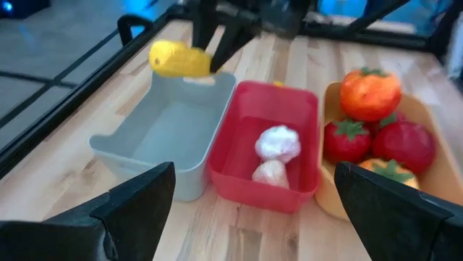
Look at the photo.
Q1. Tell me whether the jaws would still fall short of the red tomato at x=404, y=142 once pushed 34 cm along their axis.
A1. No.

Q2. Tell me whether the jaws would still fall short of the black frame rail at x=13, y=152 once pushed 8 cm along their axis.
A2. Yes.

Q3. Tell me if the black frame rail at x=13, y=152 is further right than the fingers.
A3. No.

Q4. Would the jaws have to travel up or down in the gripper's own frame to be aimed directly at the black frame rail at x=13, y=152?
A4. Shift down.

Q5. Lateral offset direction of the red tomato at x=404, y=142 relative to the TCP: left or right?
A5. Confirmed: right.

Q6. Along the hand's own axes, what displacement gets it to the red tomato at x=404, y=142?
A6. It's 18.9 cm to the right, 4.8 cm down and 15.7 cm forward in the gripper's frame.

